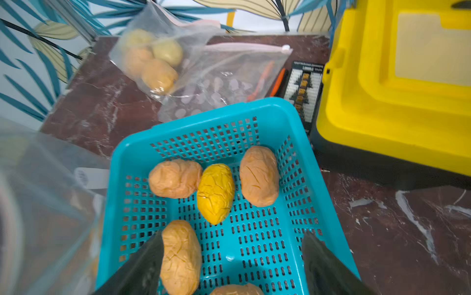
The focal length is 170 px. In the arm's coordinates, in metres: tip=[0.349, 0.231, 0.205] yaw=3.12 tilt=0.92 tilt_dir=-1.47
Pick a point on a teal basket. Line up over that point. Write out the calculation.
Teal basket: pixel (251, 247)
Spot straight below the gripper: (251, 233)
Offset right in the picture ≈ -0.003 m
Offset up in the picture ≈ -0.018 m
Picture right, in the arm's axes = (cos(yaw), sin(yaw)) = (cos(3.12), sin(3.12)) = (-1.000, 0.022)
Picture up, in the arm's axes = (-sin(yaw), cos(yaw)) = (-0.022, -1.000)
Move = offset right × picture right + offset up × picture up = -0.003 × (-1.000, 0.022) + (-0.018) × (-0.022, -1.000) = (0.003, 0.018) m
Target = tip + move = (0.349, 0.231) + (0.003, 0.018) = (0.352, 0.249) m
Distance to move = √(0.003² + 0.018²) = 0.018 m
Already lined up (within 0.02 m)? 0.018 < 0.02, so yes
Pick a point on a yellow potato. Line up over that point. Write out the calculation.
Yellow potato: pixel (216, 188)
Spot straight below the gripper: (251, 233)
Offset right in the picture ≈ -0.047 m
Offset up in the picture ≈ 0.057 m
Picture right, in the arm's axes = (cos(yaw), sin(yaw)) = (cos(3.12), sin(3.12)) = (-1.000, 0.022)
Picture up, in the arm's axes = (-sin(yaw), cos(yaw)) = (-0.022, -1.000)
Move = offset right × picture right + offset up × picture up = -0.047 × (-1.000, 0.022) + 0.057 × (-0.022, -1.000) = (0.046, -0.058) m
Target = tip + move = (0.349, 0.231) + (0.046, -0.058) = (0.395, 0.173) m
Distance to move = √(0.046² + (-0.058)²) = 0.074 m
Already lined up (within 0.02 m)? 0.074 ≥ 0.02, so no
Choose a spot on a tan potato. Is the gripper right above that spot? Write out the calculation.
Tan potato: pixel (259, 170)
Spot straight below the gripper: (251, 233)
Offset right in the picture ≈ 0.017 m
Offset up in the picture ≈ 0.078 m
Picture right, in the arm's axes = (cos(yaw), sin(yaw)) = (cos(3.12), sin(3.12)) = (-1.000, 0.022)
Picture up, in the arm's axes = (-sin(yaw), cos(yaw)) = (-0.022, -1.000)
Move = offset right × picture right + offset up × picture up = 0.017 × (-1.000, 0.022) + 0.078 × (-0.022, -1.000) = (-0.019, -0.078) m
Target = tip + move = (0.349, 0.231) + (-0.019, -0.078) = (0.330, 0.153) m
Distance to move = √((-0.019)² + (-0.078)²) = 0.080 m
Lined up (within 0.02 m)? 0.080 ≥ 0.02, so no
